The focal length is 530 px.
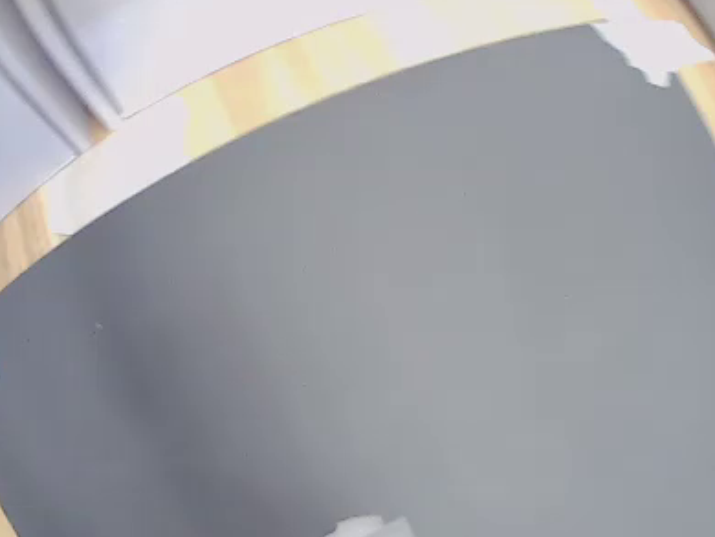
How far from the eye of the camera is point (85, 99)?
0.136 m

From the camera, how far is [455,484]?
0.157 m

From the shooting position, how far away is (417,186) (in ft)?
0.560

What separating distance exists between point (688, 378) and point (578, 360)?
65mm

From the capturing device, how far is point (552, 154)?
17.7 centimetres

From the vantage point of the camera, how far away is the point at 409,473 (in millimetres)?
157

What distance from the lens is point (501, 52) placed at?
18.3 cm

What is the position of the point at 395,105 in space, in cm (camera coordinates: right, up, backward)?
(1.3, 5.7, -17.5)

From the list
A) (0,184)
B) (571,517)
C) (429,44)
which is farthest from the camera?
(429,44)

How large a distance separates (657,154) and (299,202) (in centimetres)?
15.4

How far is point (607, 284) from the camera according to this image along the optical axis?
0.172 metres

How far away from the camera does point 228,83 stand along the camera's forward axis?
172 millimetres

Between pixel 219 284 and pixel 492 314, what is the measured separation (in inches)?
3.48

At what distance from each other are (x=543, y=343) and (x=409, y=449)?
58 millimetres

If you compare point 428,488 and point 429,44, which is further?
point 429,44

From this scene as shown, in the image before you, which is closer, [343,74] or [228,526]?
[228,526]

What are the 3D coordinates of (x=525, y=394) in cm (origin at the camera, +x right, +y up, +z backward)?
(5.6, -4.2, -16.4)

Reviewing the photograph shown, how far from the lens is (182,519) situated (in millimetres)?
147

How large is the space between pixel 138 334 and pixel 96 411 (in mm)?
34

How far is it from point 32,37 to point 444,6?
163mm

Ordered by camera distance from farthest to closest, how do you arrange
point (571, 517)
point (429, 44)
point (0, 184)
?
point (429, 44)
point (571, 517)
point (0, 184)

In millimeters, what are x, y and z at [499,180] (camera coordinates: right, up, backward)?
(49, 31, -174)
